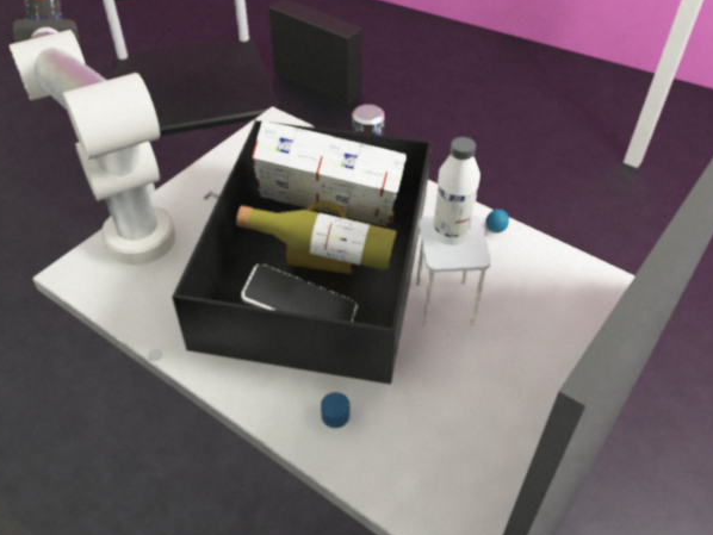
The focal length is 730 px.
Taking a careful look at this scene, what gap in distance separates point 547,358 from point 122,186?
66.4cm

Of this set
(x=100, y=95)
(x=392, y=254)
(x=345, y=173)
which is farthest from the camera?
(x=392, y=254)

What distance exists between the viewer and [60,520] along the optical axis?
5.667 feet

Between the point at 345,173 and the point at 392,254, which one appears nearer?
the point at 345,173

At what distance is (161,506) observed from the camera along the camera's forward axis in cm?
175.3

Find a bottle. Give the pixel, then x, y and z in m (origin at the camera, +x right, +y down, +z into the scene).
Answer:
[456,193], at (0.128, -0.095, 0.944)

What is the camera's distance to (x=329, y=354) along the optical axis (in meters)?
0.995

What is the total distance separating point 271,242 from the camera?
3.944 feet

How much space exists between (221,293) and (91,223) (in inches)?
57.79

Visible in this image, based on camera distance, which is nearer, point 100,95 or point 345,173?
point 100,95

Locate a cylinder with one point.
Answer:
[335,410]

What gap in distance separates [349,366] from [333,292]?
0.160 m

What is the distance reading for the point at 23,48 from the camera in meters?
1.112

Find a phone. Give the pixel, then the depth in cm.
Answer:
[295, 296], 105.3 cm

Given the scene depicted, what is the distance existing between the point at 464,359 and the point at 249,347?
1.004ft

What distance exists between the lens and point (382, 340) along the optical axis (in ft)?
3.114

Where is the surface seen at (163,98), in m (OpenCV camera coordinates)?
(-0.556, -0.488, 2.112)

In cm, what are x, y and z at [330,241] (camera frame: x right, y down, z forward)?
(-3.7, -3.8, 105.0)

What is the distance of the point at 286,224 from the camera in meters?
1.060

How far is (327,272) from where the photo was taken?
3.800ft
